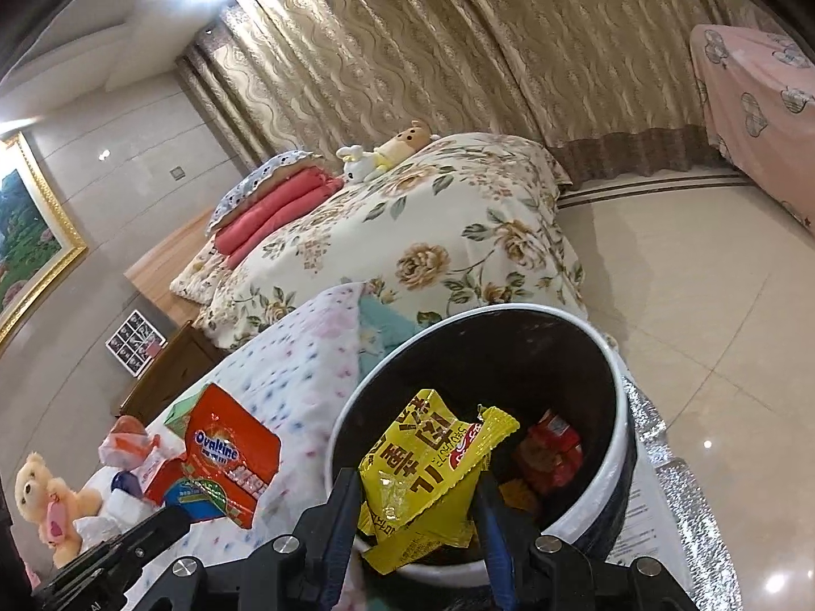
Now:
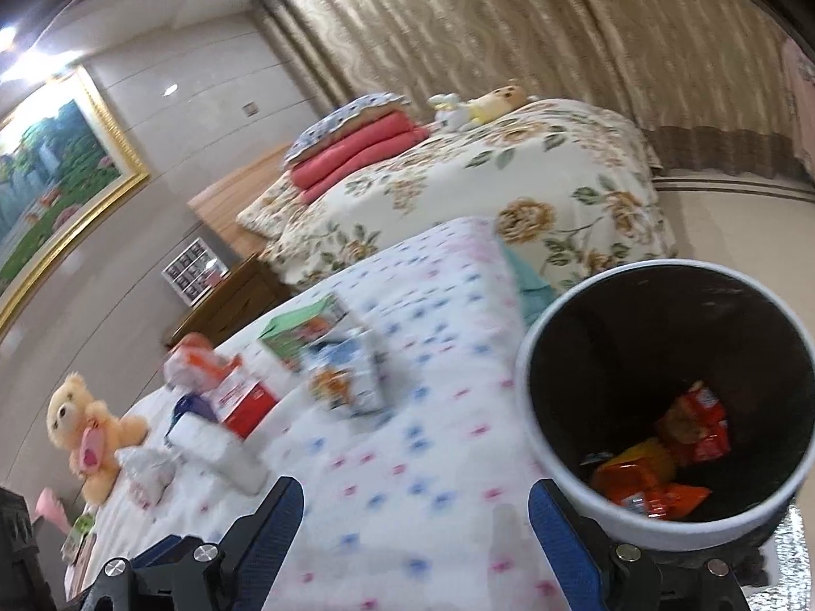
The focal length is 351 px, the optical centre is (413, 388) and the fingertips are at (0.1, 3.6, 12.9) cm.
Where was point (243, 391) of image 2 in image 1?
[156, 468]
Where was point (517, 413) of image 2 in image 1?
[319, 479]
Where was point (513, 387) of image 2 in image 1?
[320, 456]
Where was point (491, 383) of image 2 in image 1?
[299, 455]
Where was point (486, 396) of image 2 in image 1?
[293, 467]
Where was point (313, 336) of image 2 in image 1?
[196, 422]
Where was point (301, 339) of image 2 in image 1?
[189, 425]
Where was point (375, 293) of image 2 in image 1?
[251, 374]
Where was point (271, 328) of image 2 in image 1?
[171, 414]
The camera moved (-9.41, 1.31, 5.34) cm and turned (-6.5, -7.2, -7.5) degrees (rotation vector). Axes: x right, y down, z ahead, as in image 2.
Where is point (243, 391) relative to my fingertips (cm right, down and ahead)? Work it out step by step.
In image 1: (156, 468)
Lens distortion: too large to triangulate
Depth ≈ 27.6 cm
Right of the camera ≈ -14.5 cm
Down from the camera ≈ 0.3 cm
From the fingertips = (right, down, depth) - fingertips = (-14.5, 0.3, 27.6) - (0.1, 3.6, 12.9) = (-14.6, -3.3, 14.7) cm
Would closing now pinch that exact spot? no
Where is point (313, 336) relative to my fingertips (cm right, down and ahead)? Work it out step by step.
In image 1: (196, 422)
Lens distortion: too large to triangulate
Depth ≈ 27.2 cm
Right of the camera ≈ -8.0 cm
Down from the camera ≈ -4.2 cm
From the fingertips = (right, down, depth) - fingertips = (-8.0, -4.2, 27.2) - (0.1, 3.6, 12.9) = (-8.1, -7.8, 14.3) cm
Would closing now pinch that exact spot? no
